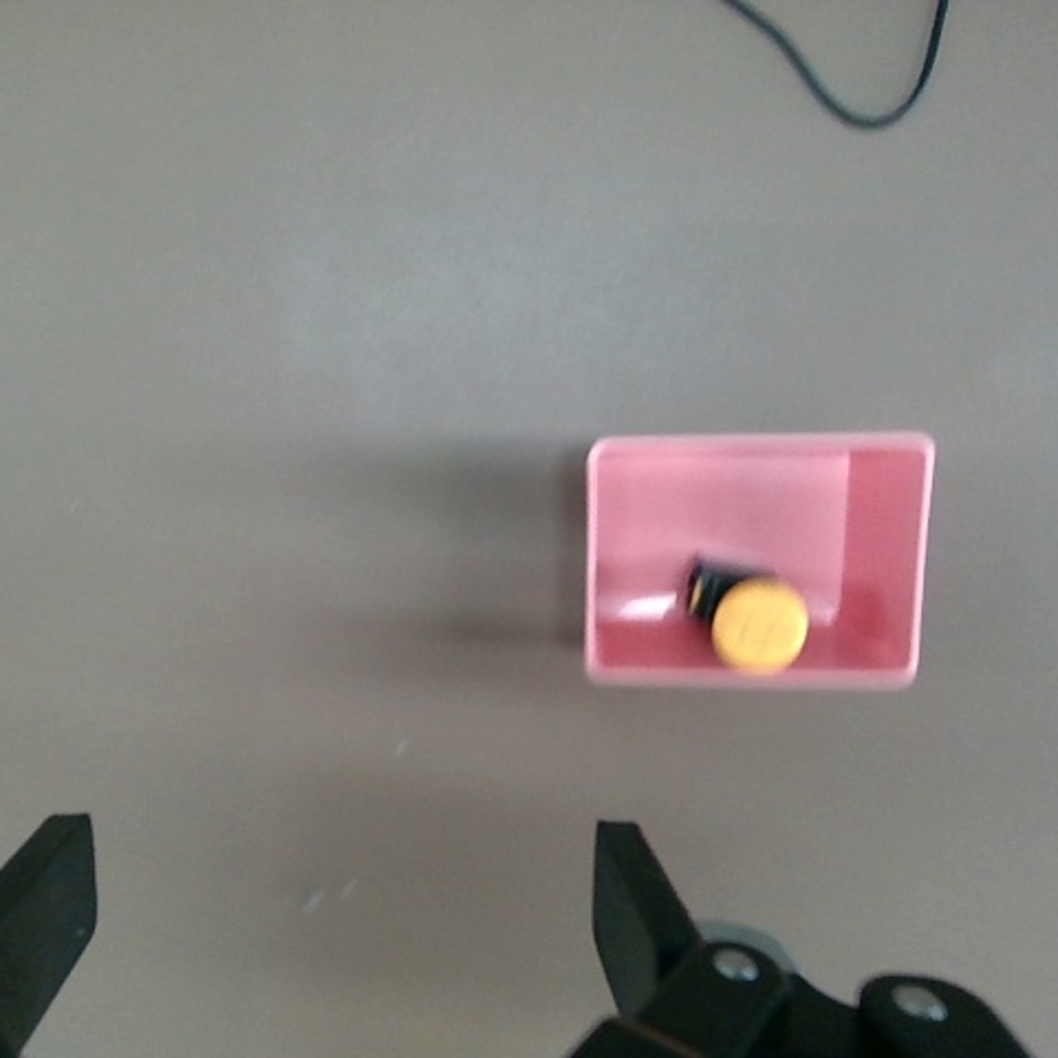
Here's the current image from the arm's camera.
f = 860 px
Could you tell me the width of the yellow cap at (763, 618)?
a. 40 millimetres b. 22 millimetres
a
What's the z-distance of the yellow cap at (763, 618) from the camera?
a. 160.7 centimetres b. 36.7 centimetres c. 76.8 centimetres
b
